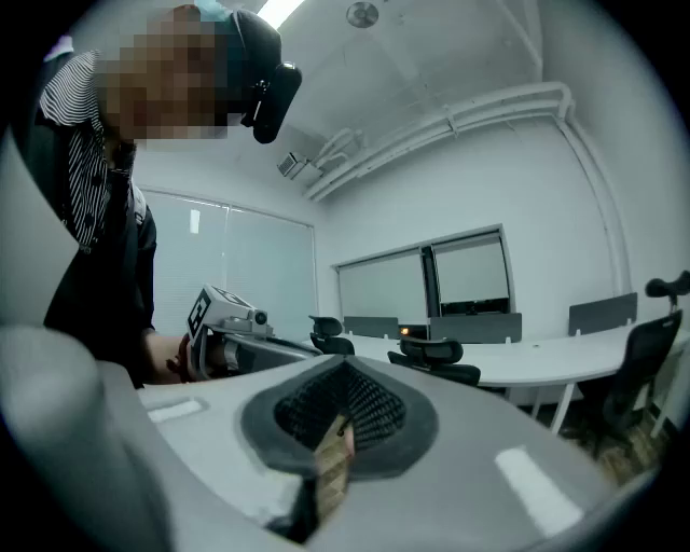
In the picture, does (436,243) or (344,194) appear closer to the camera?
(436,243)

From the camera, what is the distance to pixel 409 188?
1753mm

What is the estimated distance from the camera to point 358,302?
2.32 meters

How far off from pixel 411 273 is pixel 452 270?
18.25 inches

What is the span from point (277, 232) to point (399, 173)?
5.804 ft

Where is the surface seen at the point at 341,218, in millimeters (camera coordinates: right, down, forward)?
(-60, -853, 2472)

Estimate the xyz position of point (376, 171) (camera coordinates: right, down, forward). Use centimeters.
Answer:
(45.4, -143.4, 207.0)

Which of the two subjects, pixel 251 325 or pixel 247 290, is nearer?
pixel 251 325

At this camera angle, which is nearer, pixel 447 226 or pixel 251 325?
pixel 251 325

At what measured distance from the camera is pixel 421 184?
1.65m

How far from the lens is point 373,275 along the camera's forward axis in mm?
2183

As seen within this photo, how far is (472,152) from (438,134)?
431 mm

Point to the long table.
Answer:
(538, 357)

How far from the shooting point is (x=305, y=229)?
2.33 meters

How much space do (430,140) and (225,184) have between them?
7.915ft

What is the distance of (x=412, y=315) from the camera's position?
1.78 metres

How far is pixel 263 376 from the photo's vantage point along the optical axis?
0.257 ft

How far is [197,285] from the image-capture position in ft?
4.21
